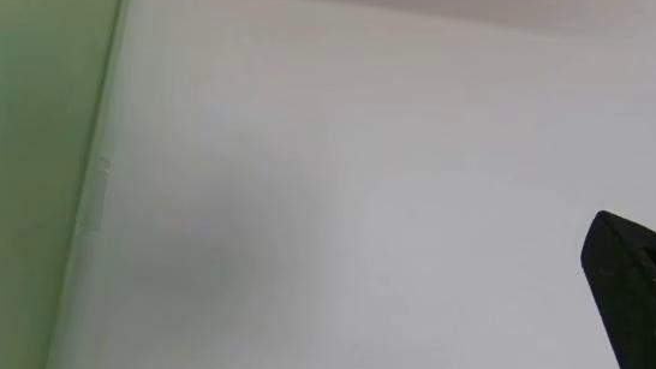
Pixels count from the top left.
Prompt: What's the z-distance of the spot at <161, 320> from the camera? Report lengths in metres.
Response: About 0.300 metres

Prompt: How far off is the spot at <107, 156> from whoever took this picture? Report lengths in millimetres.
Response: About 318 millimetres

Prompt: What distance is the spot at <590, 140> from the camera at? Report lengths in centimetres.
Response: About 35.0 centimetres

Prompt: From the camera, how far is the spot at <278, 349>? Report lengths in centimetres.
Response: About 30.4 centimetres

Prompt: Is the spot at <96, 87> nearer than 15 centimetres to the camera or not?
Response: No

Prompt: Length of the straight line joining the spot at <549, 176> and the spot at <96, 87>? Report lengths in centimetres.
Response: About 19.3 centimetres

